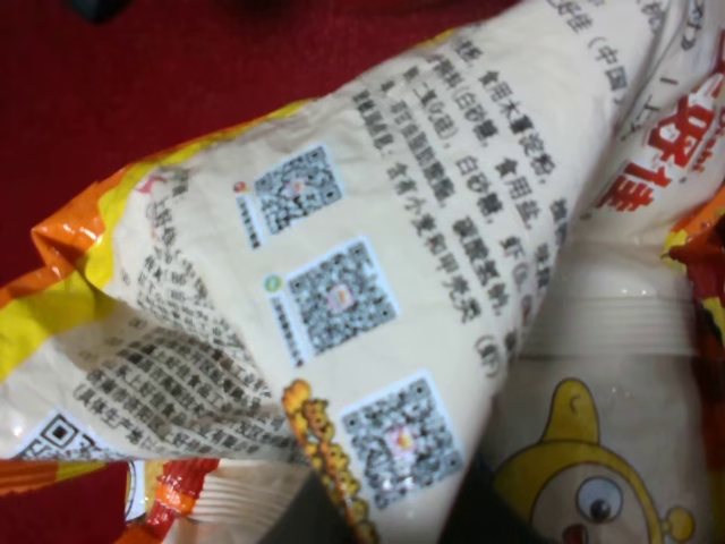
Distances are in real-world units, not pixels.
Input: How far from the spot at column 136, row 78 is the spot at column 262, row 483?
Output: 159 millimetres
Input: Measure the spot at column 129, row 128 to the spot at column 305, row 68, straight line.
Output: 57 millimetres
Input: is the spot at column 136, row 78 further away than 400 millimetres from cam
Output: no
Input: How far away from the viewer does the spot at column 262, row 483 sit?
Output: 91 millimetres
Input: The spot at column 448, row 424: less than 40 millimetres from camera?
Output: no
